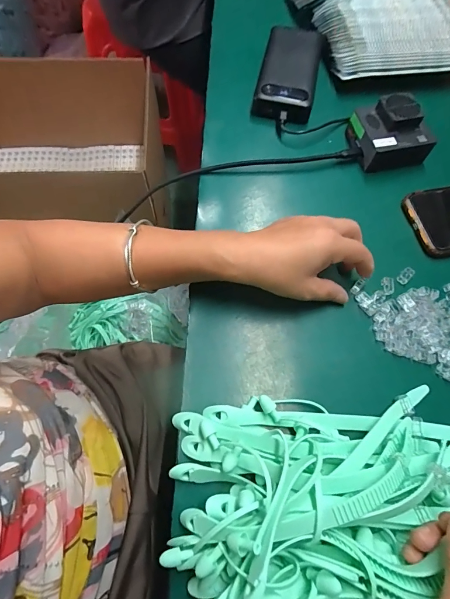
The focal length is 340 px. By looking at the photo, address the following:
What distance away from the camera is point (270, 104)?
408 mm

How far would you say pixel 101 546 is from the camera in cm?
30.8

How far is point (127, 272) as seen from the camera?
11.07 inches

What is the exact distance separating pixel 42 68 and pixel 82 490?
924 mm

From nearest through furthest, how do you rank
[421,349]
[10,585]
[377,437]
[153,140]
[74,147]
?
[10,585], [377,437], [421,349], [74,147], [153,140]

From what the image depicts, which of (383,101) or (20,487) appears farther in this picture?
(383,101)

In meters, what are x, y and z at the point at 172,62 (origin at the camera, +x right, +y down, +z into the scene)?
(-0.134, -0.601, 0.852)

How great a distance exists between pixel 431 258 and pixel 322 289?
14.7 cm

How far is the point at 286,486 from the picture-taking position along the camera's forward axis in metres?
0.218

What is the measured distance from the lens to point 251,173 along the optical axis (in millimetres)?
391

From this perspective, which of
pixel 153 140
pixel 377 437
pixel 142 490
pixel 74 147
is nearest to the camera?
pixel 377 437

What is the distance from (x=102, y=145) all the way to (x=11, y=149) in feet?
0.845

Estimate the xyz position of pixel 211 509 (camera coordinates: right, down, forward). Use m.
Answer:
(-0.009, 0.145, 0.233)

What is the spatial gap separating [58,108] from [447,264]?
996 mm

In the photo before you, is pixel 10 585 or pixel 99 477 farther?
pixel 99 477

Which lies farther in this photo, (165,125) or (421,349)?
(165,125)

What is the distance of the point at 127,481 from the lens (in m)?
0.377

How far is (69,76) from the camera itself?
2.697 feet

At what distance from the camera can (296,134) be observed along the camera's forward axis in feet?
1.329

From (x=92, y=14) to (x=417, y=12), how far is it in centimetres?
85.8

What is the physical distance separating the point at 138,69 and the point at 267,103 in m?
0.578

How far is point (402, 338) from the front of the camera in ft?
1.024

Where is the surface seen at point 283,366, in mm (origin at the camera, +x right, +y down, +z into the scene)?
(53, 61, 304)
